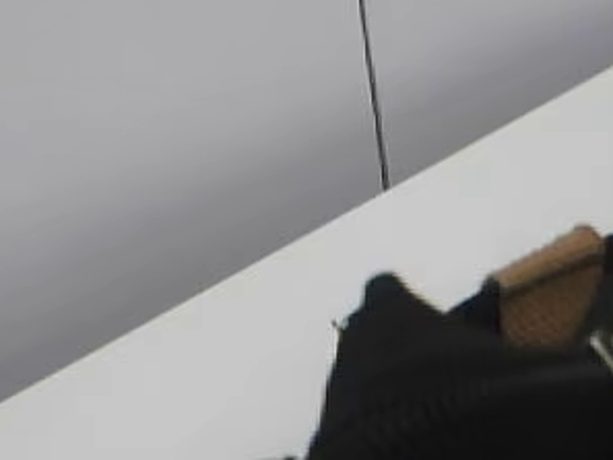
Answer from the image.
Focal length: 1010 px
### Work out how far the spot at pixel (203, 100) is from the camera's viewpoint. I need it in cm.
Approximately 60.0 cm.

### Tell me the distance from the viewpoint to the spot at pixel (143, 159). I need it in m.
Looks like 0.592 m.

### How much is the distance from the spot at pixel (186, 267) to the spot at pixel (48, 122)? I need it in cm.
It's about 13.9 cm.

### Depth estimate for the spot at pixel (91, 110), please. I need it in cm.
About 56.1 cm from the camera.

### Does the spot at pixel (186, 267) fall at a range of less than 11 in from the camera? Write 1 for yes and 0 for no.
0

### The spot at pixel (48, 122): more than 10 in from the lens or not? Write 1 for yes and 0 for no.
1

